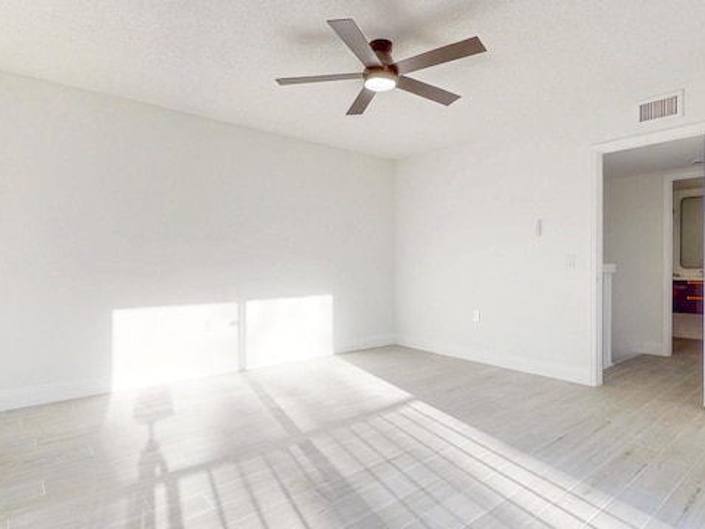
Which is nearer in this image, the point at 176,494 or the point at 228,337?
the point at 176,494

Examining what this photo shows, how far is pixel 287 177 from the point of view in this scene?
477cm

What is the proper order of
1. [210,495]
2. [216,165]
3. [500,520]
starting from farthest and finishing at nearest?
1. [216,165]
2. [210,495]
3. [500,520]

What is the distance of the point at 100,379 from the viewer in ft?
12.3

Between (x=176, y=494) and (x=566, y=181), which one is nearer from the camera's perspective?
(x=176, y=494)

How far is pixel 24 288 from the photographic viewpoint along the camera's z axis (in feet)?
11.3

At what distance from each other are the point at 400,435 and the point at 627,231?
13.9 ft

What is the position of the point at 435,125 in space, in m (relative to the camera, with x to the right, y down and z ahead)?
(0.85, -1.41, 4.27)

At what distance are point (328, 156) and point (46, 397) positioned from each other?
11.4 ft

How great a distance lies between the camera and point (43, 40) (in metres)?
2.88

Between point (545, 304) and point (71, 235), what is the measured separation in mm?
4172

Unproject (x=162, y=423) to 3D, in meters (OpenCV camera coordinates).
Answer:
(-1.29, 1.10, 3.07)

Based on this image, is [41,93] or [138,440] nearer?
[138,440]

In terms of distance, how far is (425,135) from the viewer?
4622 mm

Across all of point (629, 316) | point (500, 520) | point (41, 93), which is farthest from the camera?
point (629, 316)

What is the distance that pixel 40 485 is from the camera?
7.50ft

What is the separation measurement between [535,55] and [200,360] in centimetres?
384

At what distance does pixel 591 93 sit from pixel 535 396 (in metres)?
2.52

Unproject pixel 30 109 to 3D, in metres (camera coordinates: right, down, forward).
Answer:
(-2.42, -1.17, 3.47)

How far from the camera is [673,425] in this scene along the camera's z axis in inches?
106

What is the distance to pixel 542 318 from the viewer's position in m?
4.04

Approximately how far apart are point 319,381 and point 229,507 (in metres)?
2.04

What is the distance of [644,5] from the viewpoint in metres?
2.19
